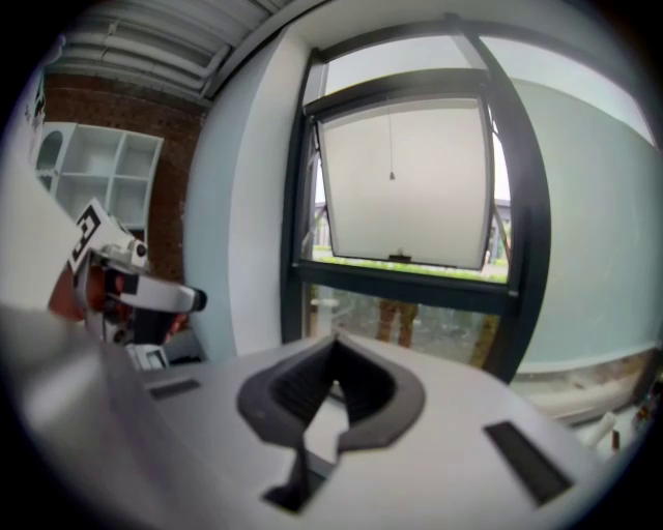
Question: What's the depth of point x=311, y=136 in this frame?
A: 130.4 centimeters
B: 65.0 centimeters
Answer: B: 65.0 centimeters

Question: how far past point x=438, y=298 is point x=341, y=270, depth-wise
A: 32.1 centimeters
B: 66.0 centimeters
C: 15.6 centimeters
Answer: C: 15.6 centimeters

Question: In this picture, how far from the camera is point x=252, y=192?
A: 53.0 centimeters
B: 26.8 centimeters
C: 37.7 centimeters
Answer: A: 53.0 centimeters

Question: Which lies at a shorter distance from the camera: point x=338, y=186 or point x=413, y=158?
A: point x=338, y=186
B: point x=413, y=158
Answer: B: point x=413, y=158

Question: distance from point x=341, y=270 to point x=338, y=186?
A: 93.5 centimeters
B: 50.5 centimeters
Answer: B: 50.5 centimeters

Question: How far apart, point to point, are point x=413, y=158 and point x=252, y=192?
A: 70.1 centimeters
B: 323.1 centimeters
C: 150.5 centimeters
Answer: A: 70.1 centimeters

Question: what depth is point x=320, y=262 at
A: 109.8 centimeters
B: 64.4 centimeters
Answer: B: 64.4 centimeters

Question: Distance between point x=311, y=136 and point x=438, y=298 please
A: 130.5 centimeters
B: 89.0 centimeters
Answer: B: 89.0 centimeters

